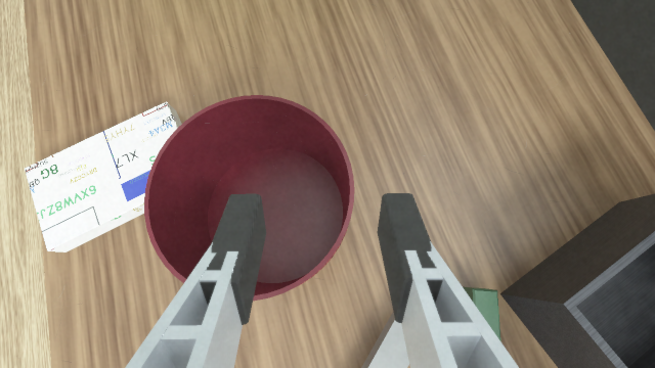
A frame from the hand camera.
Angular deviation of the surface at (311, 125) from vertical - 1 deg
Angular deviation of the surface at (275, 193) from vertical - 90 deg
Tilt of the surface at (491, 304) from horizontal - 1 deg
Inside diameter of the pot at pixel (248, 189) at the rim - 134mm
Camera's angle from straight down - 15 deg
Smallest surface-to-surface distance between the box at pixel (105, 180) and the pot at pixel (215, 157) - 9mm
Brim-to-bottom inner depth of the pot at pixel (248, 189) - 88mm
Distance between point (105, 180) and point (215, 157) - 109mm
